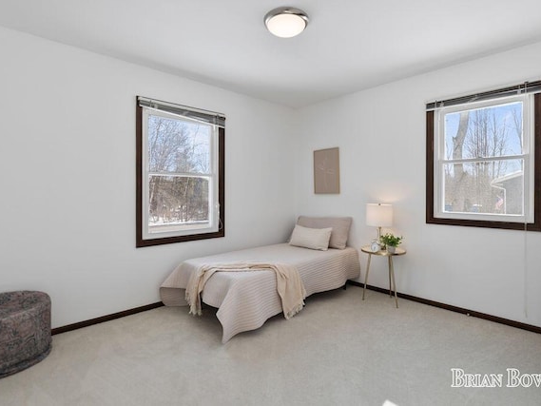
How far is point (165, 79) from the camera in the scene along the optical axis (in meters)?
3.44

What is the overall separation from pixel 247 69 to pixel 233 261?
2040 millimetres

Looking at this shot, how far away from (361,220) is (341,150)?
983mm

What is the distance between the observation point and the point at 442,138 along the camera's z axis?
3.34m

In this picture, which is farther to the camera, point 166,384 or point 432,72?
point 432,72

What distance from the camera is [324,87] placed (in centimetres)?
391

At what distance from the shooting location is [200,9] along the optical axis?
89.2 inches

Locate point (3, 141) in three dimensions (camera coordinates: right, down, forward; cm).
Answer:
(-212, -49, 254)

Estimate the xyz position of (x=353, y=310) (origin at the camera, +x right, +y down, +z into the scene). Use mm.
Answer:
(869, 1126, 3264)

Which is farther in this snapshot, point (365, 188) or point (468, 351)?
point (365, 188)

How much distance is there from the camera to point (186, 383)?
203 centimetres

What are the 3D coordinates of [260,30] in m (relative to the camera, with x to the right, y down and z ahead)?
(-0.08, -1.39, 2.54)

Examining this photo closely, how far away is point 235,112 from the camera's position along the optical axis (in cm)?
412

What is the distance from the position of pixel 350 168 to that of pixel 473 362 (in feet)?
8.36

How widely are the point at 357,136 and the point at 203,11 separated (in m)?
2.46

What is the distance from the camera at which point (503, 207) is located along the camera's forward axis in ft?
9.60

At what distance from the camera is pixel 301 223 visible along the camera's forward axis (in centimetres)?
449

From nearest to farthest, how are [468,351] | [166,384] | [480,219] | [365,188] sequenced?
1. [166,384]
2. [468,351]
3. [480,219]
4. [365,188]

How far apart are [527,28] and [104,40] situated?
11.5 ft

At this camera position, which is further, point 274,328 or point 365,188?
point 365,188

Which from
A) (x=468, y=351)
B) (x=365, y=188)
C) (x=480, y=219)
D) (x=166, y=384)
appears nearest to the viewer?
(x=166, y=384)

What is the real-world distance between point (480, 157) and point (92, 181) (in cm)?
377

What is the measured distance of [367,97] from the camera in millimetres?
3937
